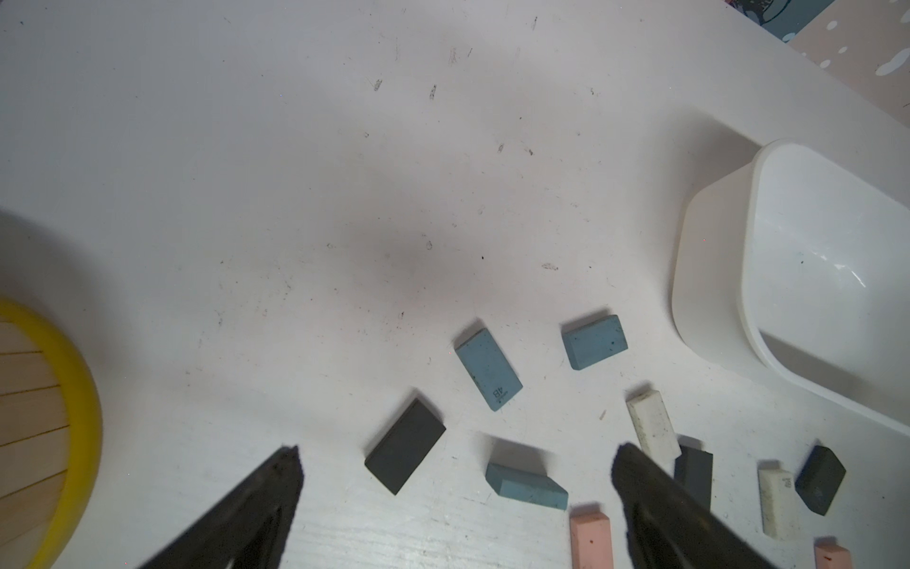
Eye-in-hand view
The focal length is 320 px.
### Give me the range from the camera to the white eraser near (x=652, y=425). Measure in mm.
228 millimeters.

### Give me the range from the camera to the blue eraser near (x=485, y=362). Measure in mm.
207 millimeters.

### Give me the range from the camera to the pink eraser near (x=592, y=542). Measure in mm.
206 millimeters.

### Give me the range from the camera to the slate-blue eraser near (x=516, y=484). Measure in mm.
189 millimeters.

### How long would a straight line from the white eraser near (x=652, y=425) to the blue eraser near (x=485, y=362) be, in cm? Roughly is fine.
13 centimeters.

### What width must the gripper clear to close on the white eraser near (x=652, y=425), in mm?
26 millimeters.

